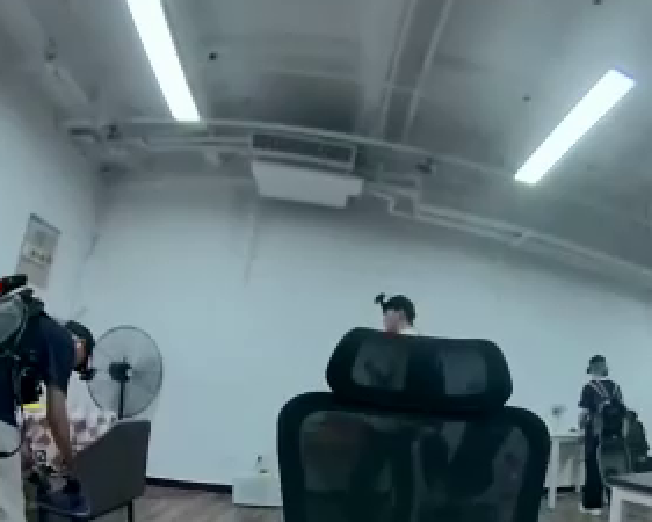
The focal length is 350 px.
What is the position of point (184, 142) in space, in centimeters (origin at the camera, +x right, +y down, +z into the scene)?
(-127.4, -108.0, 335.6)

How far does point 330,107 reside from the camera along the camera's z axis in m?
3.27

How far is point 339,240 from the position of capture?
11.864 ft

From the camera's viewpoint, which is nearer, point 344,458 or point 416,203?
point 344,458

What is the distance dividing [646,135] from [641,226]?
1.18 metres

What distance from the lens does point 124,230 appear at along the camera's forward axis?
3.72 meters

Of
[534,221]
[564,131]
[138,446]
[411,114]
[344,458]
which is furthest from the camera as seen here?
[534,221]

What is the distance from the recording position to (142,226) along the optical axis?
12.235 feet

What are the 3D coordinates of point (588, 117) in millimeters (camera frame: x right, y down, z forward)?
(1496, -1012, 1832)

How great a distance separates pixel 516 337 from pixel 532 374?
437mm

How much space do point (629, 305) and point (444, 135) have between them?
3.04m

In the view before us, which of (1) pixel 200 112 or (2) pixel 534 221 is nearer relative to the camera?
(1) pixel 200 112

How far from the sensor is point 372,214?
370.7 centimetres

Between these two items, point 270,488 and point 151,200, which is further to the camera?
point 151,200

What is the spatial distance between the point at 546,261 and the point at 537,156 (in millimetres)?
1721

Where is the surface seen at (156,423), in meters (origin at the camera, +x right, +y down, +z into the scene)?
(-1.639, 1.363, 3.055)

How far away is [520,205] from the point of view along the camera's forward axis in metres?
3.62

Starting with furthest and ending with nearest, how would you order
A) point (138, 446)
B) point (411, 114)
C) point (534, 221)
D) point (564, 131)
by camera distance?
point (534, 221) → point (411, 114) → point (564, 131) → point (138, 446)

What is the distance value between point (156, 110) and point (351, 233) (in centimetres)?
211.5

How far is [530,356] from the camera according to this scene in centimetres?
311.4

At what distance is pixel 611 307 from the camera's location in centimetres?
330.1

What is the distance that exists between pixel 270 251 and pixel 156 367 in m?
1.49

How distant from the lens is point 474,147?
349.0 cm
